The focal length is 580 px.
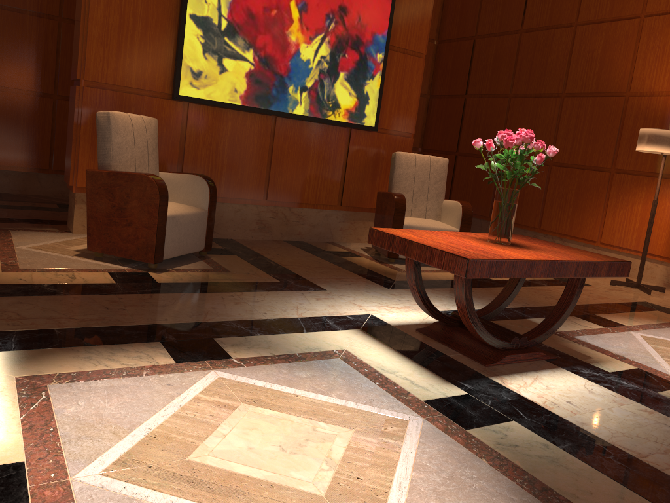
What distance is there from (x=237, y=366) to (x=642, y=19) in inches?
228

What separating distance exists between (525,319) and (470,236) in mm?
877

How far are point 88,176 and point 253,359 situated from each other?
2.03 meters

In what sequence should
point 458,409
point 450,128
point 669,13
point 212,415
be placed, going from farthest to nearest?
point 450,128
point 669,13
point 458,409
point 212,415

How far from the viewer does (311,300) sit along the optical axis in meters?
3.47

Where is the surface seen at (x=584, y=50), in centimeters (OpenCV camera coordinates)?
(281, -200, 652)

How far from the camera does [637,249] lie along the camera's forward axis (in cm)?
591

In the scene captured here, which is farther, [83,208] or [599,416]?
[83,208]

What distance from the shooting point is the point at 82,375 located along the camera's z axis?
2.06 meters

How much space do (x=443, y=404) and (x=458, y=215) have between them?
3.09 m

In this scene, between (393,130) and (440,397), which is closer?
(440,397)

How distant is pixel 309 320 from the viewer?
306cm

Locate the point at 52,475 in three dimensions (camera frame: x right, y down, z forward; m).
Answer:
(-0.72, 0.63, 1.47)

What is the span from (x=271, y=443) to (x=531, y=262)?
1.44 metres

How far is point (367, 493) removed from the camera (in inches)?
61.8

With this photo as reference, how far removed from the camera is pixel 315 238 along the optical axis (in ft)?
18.5

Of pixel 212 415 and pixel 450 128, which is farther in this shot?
pixel 450 128

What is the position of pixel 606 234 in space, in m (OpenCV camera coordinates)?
(2.90, 0.07, 6.21)

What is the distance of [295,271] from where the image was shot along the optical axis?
4.20m

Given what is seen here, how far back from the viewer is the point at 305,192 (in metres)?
5.44

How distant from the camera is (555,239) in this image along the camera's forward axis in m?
6.81

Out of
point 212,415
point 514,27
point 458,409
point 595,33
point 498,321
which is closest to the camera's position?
point 212,415

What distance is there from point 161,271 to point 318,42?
8.56 feet
